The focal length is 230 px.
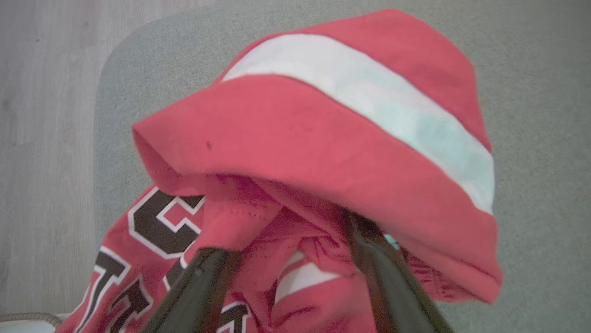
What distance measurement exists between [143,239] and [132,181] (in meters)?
0.104

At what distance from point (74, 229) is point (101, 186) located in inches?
18.48

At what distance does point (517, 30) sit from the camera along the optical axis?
251 millimetres

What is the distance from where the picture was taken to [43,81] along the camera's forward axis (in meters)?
0.689

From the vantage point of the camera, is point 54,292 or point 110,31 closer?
point 54,292

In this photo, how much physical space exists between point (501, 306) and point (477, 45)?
0.284m

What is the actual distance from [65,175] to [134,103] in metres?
0.533

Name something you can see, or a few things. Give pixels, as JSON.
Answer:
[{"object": "clothing", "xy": [323, 138]}]

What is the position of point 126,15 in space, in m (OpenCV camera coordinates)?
(-0.611, -0.552, 0.812)

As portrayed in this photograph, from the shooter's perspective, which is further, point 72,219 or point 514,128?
point 72,219

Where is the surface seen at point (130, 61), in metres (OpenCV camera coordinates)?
(-0.207, -0.133, 0.285)

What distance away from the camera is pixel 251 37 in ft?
0.913

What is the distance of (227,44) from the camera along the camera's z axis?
10.94 inches

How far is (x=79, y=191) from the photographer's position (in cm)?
56.5

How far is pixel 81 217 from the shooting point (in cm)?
54.2

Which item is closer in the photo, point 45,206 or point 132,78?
point 132,78

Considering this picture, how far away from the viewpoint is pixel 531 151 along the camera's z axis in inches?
9.29

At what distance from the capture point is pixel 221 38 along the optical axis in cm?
28.2
